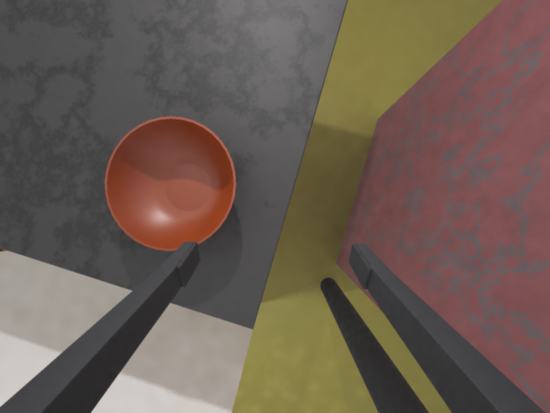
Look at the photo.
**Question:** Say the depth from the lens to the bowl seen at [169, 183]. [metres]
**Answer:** The depth is 0.306 metres.

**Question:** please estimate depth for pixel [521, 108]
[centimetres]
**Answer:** 34.1 centimetres, roughly.

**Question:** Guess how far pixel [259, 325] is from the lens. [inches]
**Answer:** I'd say 41.7 inches.

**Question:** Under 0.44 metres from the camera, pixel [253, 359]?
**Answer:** no

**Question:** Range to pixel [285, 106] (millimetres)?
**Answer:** Approximately 304 millimetres.

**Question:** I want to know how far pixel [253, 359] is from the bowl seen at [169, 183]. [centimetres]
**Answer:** About 115.8 centimetres apart.

